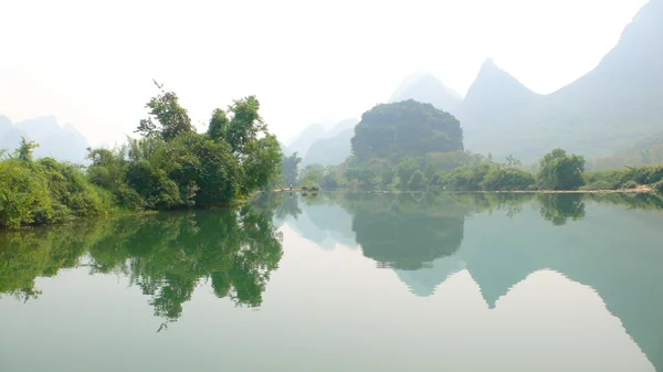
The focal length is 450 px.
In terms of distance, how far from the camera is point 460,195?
43312 mm

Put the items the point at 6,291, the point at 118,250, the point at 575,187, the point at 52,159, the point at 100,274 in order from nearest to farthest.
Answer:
the point at 6,291
the point at 100,274
the point at 118,250
the point at 52,159
the point at 575,187

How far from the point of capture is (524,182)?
2037 inches

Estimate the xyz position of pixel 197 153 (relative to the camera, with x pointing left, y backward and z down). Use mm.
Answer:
(7130, -23766, -1702)

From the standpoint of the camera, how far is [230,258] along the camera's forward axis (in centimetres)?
938

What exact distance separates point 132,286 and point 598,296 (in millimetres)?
7056

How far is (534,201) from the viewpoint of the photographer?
30078 millimetres

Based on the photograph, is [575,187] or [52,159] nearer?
[52,159]

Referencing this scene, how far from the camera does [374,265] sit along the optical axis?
9.06 metres

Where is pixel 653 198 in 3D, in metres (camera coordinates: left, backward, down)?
(-20.28, -28.17, 0.77)

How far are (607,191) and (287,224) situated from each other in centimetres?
3484

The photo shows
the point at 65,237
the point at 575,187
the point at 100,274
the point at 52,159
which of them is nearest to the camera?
the point at 100,274

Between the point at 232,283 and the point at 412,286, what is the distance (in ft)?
9.55

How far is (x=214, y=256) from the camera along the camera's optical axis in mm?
9570

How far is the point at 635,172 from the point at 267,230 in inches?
1548

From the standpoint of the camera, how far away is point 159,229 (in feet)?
47.5

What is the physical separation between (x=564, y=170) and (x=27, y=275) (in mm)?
47487

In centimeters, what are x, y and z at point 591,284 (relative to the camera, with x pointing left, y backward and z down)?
(-413, -711, 156)

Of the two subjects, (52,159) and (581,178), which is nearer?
(52,159)

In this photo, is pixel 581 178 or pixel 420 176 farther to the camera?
pixel 420 176

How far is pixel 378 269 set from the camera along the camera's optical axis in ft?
28.1

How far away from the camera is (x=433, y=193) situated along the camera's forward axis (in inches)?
2042

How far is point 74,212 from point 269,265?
1129 cm
